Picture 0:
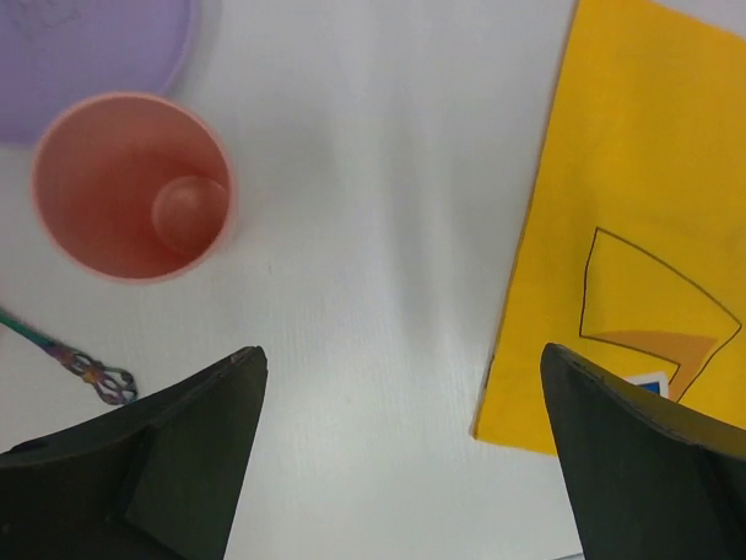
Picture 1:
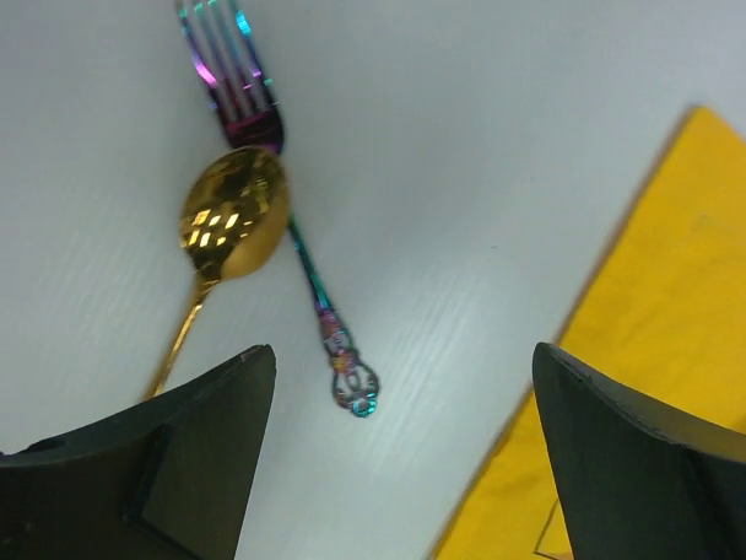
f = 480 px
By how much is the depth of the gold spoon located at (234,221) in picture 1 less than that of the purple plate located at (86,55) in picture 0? 0.126 m.
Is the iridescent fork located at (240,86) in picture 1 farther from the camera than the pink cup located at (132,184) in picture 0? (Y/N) N.
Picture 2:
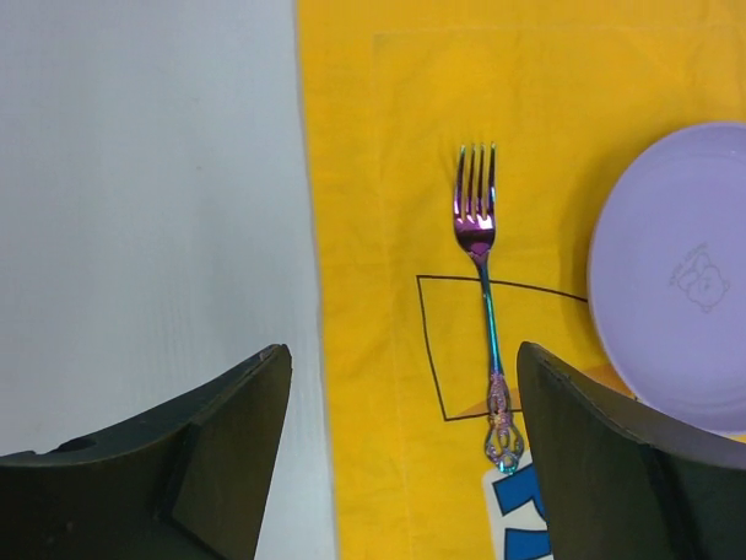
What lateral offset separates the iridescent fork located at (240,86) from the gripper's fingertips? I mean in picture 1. Left by 0.070 m.
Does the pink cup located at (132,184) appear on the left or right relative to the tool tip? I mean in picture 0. Left.
